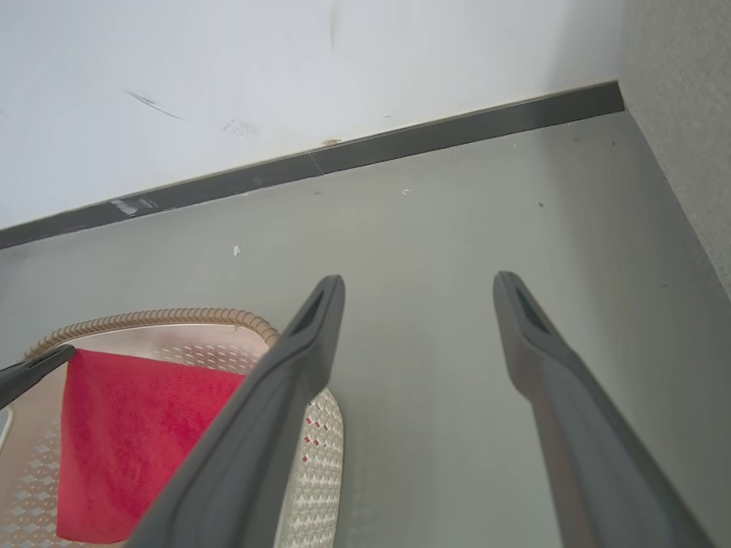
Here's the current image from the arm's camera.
**Depth estimate for the dark skirting at pixel x=368, y=151, please.**
About 20 in

**What is the distance between the camera and the spot at x=589, y=192?**
About 15 in

**How much distance separates the camera from the spot at x=362, y=501?**
About 13 in

**How much more distant from the viewpoint is the spot at x=357, y=206 than the spot at x=0, y=395?**
About 10 in

**Range to the spot at x=723, y=196?**
About 7 in

**What's the as-the-crow-flies distance from the dark skirting at pixel x=368, y=151 to the spot at x=589, y=192?**
About 11 in

**How far from the spot at x=357, y=206 is the spot at x=73, y=46?**
About 14 in

